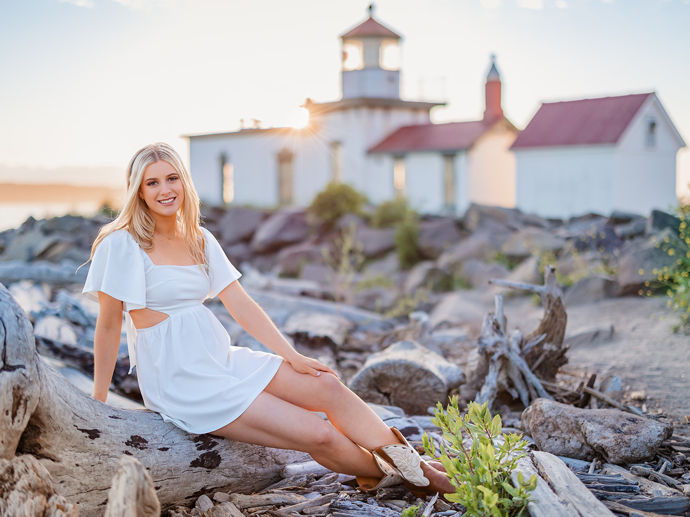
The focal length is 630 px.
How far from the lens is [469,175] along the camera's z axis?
21.8 m

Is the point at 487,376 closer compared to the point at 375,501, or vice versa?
the point at 375,501

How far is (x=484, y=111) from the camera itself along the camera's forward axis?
75.1ft

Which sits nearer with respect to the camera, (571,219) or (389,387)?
(389,387)

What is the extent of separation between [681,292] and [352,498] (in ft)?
14.8

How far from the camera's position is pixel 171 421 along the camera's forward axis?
318 cm

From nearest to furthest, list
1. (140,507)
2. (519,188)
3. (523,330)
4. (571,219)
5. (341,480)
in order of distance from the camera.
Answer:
1. (140,507)
2. (341,480)
3. (523,330)
4. (571,219)
5. (519,188)

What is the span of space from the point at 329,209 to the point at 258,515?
1795cm

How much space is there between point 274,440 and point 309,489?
0.46 meters

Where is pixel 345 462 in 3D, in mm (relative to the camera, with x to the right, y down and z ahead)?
(0, 1017, 3129)

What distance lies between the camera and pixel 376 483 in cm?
321

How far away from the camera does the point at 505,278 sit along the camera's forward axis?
36.6 ft

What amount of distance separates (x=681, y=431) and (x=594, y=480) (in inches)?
50.4

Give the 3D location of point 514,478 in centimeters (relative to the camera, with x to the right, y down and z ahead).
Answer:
(73, 95, 270)

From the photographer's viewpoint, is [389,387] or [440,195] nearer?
[389,387]

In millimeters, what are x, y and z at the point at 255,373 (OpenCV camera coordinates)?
(-449, 575, 3132)

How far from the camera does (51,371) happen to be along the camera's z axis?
2.94m

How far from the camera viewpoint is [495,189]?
23114 millimetres

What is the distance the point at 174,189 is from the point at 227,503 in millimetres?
1609

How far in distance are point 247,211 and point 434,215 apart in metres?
6.96

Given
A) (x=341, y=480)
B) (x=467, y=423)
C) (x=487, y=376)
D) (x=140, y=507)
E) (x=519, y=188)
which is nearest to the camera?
(x=140, y=507)

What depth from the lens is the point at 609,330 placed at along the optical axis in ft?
22.5

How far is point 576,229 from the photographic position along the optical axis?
13743 millimetres
